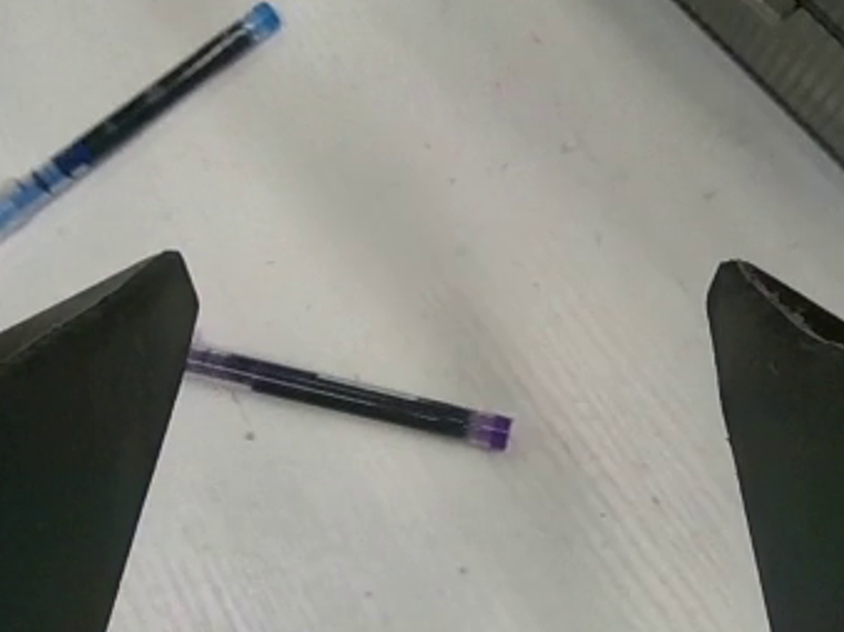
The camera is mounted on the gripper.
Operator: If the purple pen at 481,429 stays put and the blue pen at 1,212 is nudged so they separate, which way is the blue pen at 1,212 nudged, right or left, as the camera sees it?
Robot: Left
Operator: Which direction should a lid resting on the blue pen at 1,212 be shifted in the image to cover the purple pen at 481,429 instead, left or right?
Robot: Right
